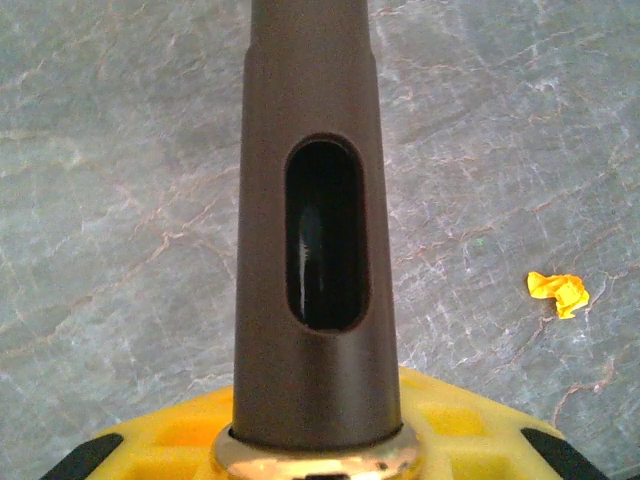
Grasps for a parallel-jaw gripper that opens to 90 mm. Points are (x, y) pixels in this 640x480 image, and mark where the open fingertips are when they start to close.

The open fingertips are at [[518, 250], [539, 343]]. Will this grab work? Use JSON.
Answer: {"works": false, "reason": "misses"}

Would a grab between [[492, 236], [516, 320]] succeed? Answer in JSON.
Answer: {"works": false, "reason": "misses"}

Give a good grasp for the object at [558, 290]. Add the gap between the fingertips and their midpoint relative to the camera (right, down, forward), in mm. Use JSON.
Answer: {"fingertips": [[535, 276], [578, 313]], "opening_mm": 53, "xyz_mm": [194, 43, 312]}

